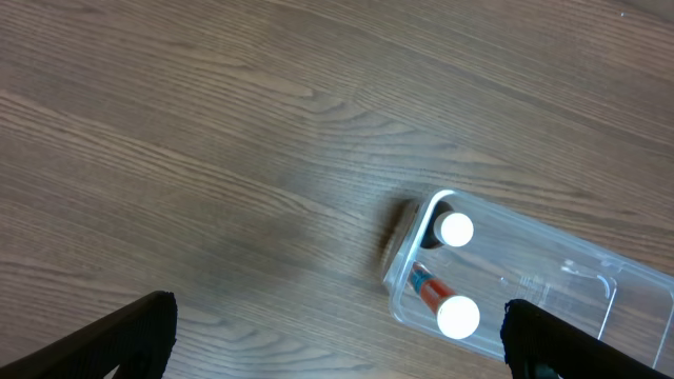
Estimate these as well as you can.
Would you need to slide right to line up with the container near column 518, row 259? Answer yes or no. Yes.
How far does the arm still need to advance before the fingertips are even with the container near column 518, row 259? 0.272m.
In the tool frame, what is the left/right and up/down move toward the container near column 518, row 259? Right 0.224m and down 0.191m.
